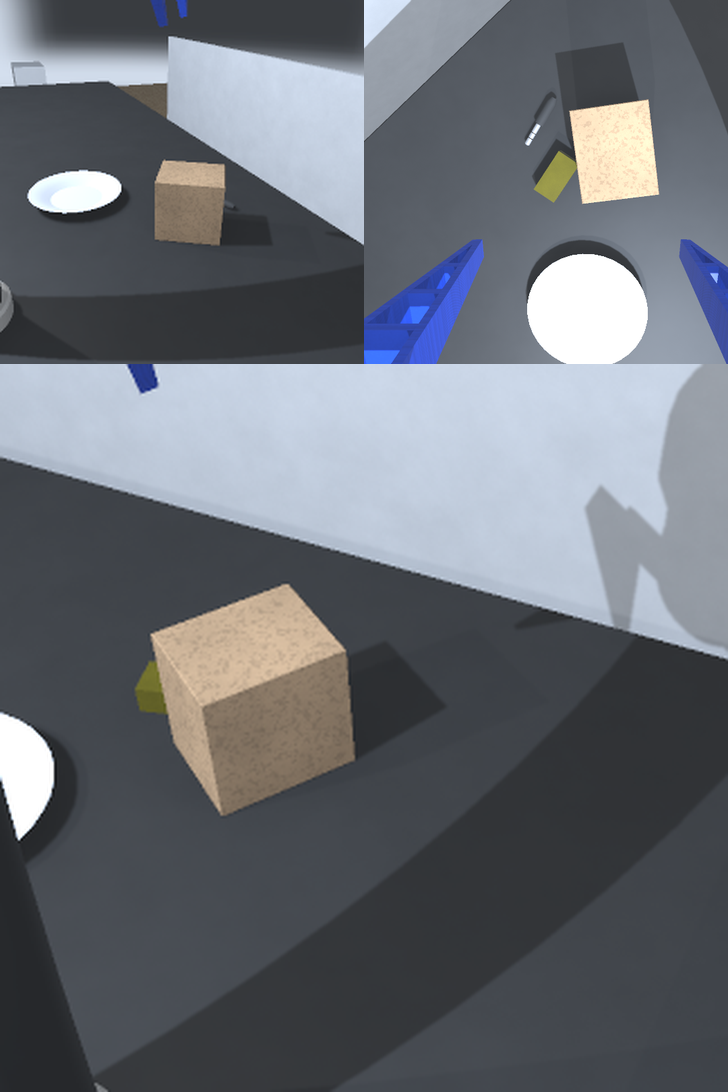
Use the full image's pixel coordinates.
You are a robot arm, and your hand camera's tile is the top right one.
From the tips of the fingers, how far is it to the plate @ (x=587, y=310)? 0.34m
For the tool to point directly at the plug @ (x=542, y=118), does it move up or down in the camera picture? up
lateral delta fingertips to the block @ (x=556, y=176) 0.03m left
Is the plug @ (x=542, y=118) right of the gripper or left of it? left
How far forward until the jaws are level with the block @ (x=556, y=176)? 0.27m
